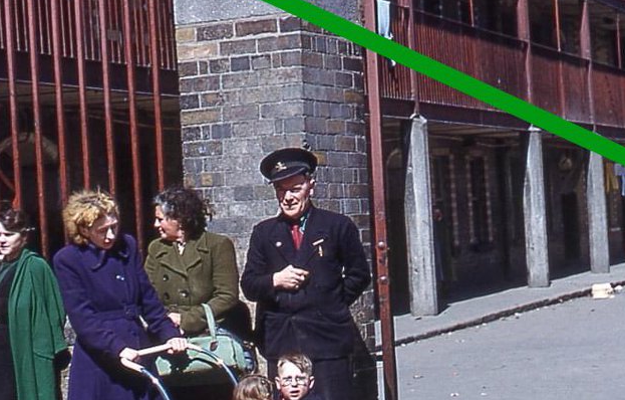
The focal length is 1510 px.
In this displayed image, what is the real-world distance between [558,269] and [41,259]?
26.6m

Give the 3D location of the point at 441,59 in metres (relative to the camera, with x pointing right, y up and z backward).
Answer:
(1.94, 2.10, -22.91)

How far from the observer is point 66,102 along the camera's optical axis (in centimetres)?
1621

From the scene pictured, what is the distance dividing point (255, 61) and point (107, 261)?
150 centimetres

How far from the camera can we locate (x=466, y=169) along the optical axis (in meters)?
31.3

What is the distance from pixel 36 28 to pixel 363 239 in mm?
2825

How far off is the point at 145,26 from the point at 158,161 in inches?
67.1

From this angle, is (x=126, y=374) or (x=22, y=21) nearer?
(x=126, y=374)

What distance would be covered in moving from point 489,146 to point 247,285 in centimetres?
2562

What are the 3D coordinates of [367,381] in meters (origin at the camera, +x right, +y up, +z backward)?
(0.30, -0.99, -8.29)

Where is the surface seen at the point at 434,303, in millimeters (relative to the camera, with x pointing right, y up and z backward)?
(1762, -1483, -21840)

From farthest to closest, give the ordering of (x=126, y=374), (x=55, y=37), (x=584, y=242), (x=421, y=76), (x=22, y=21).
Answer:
1. (x=584, y=242)
2. (x=421, y=76)
3. (x=22, y=21)
4. (x=55, y=37)
5. (x=126, y=374)

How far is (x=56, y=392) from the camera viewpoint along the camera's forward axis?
7.87 metres

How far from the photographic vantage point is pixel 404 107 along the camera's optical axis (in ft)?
71.3

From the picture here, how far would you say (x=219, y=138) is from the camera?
805cm

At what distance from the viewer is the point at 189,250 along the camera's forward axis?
297 inches

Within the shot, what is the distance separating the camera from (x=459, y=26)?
77.1ft

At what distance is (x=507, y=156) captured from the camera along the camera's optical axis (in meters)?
33.4

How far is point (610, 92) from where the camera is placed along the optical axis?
102ft

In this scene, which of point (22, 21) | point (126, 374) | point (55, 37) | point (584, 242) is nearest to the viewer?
point (126, 374)

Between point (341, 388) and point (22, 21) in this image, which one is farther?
point (22, 21)

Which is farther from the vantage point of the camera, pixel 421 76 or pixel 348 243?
pixel 421 76

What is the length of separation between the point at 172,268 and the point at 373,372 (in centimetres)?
140
